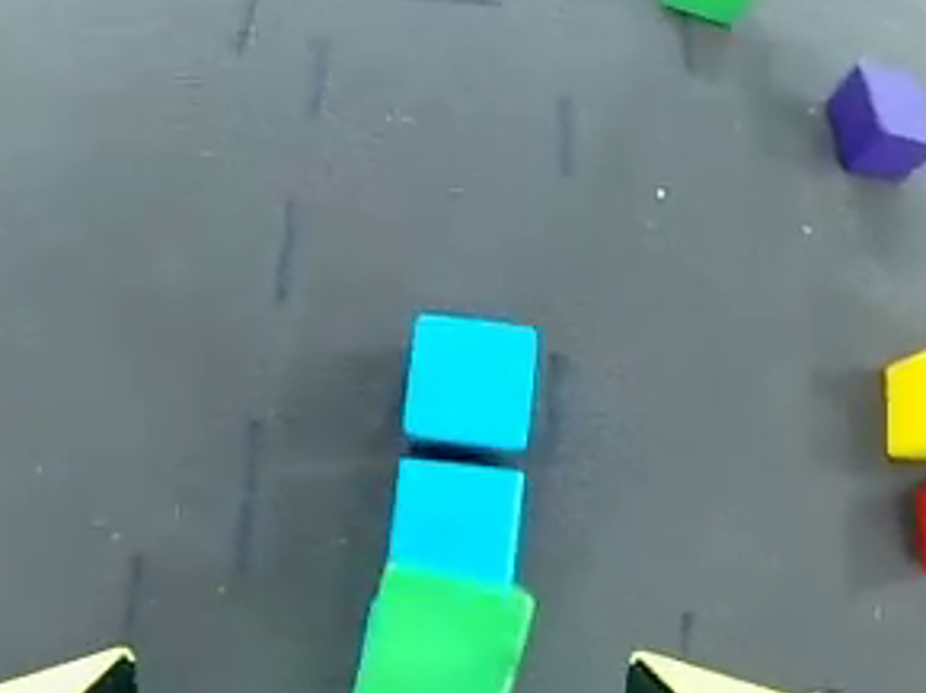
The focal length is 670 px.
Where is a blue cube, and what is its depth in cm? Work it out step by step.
Pixel: (470, 372)
Edges: (464, 445), (478, 321)
Size in the image = sqrt((478 - 464)^2 + (445 - 321)^2) = 125 px
Actual size: about 3.0 cm
Distance from the camera = focal length * actual size / size in the image = 670 * 3.0 / 125 = 16.1 cm
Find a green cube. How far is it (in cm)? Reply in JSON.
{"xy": [445, 640], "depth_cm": 12.4}
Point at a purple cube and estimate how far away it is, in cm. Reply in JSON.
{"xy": [882, 122], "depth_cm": 16.0}
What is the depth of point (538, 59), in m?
0.20
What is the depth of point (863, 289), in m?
0.18
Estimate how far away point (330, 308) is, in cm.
19.8
